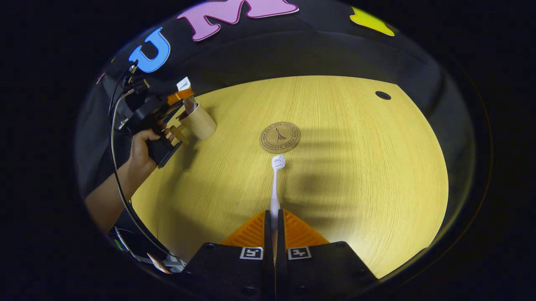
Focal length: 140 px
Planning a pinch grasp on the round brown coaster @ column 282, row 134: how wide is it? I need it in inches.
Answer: 3.8 in.
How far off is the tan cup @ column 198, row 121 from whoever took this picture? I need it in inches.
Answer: 12.5 in.
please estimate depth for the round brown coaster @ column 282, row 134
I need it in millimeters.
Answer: 308 mm.
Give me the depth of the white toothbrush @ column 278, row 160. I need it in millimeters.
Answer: 204 mm.
